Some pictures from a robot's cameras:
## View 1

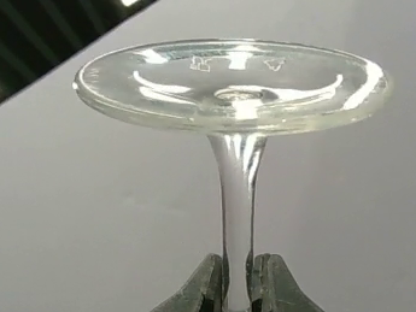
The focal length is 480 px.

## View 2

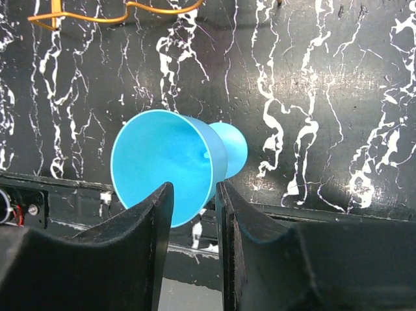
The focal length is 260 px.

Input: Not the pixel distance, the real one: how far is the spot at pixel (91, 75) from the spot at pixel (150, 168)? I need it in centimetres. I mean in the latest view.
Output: Estimated: 24.5 cm.
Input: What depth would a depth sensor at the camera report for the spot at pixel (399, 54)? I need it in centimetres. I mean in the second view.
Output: It's roughly 26.7 cm from the lens.
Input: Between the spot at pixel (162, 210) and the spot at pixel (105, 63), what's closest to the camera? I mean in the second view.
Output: Looks like the spot at pixel (162, 210).
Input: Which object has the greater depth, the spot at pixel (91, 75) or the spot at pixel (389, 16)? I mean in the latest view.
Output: The farther one is the spot at pixel (91, 75).
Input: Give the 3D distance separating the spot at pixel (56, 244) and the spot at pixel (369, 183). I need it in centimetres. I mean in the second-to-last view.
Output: Approximately 43.2 cm.
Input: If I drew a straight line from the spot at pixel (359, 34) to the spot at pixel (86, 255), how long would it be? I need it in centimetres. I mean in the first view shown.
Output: My estimate is 48.8 cm.
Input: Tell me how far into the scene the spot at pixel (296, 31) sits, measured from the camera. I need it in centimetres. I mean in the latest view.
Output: 29.4 cm or so.
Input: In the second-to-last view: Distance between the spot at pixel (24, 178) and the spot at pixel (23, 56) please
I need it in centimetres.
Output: 205.3 cm
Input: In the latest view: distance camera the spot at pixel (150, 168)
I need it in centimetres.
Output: About 22.1 cm.
